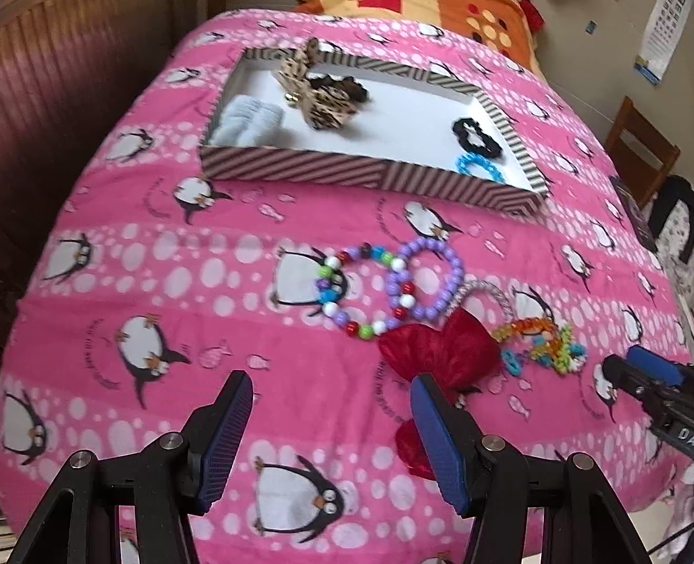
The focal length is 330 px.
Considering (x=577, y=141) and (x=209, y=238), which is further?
(x=577, y=141)

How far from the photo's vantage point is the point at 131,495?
2.17 inches

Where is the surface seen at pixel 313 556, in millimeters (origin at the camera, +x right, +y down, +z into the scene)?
(-16, 150, 132)

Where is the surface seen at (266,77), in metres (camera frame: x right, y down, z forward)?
(-0.096, -0.257, 0.342)

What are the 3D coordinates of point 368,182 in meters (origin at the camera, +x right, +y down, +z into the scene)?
(0.018, -0.082, 0.263)

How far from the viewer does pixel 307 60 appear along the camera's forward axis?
303 millimetres

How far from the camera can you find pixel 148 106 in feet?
0.909

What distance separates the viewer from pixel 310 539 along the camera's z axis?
0.450 feet

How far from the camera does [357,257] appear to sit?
0.232 meters

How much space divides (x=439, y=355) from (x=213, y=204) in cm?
19.6

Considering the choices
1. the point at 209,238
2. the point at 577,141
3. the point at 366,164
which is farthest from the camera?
the point at 577,141

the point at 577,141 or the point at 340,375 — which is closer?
the point at 340,375

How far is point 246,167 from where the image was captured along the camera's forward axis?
23.8 cm

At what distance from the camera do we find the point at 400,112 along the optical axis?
0.350 meters

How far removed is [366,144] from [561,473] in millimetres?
306

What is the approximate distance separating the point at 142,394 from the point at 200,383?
0.038 metres

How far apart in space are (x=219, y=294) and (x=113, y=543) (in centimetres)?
16.7

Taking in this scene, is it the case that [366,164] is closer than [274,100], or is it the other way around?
[366,164]

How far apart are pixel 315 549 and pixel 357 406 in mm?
90

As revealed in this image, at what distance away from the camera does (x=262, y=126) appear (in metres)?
0.237

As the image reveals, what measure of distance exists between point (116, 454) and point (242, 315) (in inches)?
4.74

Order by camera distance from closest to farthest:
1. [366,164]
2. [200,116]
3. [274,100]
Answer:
[366,164]
[200,116]
[274,100]

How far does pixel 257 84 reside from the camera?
1.084 feet
